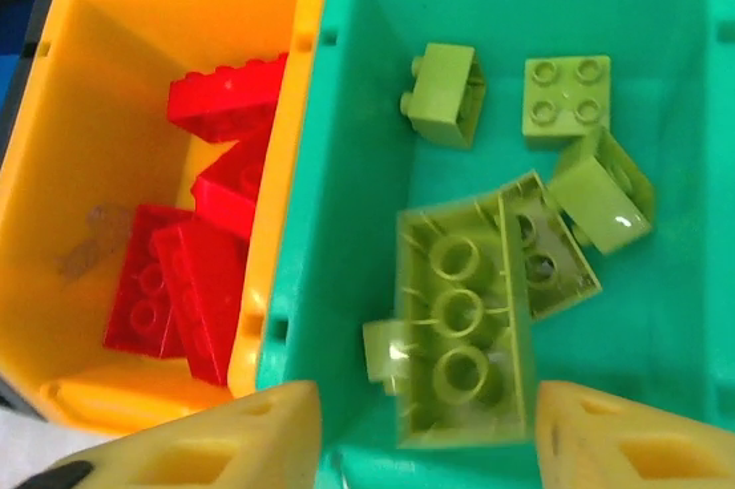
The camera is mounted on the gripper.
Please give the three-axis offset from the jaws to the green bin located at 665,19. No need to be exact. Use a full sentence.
In the end effector's own frame, reaching the green bin located at 665,19 takes a move of 8 cm to the right, 6 cm up and 10 cm forward.
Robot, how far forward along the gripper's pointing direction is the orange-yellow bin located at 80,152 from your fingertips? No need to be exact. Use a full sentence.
Along where the gripper points, the separation between its tips and the orange-yellow bin located at 80,152 is 13 cm.
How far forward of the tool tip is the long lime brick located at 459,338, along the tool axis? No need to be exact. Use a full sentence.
Ignoring sideways offset, the long lime brick located at 459,338 is ahead of the fingertips along the gripper's pointing direction by 5 cm.
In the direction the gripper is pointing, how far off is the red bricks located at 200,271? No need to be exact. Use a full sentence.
Looking down the gripper's axis, the fingertips are behind the red bricks located at 200,271 by 10 cm.
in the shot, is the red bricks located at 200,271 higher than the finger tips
Yes.
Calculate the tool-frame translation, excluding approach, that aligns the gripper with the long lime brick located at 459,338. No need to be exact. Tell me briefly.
Shift 1 cm to the right and 3 cm down.
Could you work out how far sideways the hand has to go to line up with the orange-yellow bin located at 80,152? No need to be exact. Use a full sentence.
For the fingers to line up with the orange-yellow bin located at 80,152, the hand should shift 14 cm to the left.
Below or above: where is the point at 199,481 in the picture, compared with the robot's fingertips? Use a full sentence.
In the picture, the point at 199,481 is below the robot's fingertips.
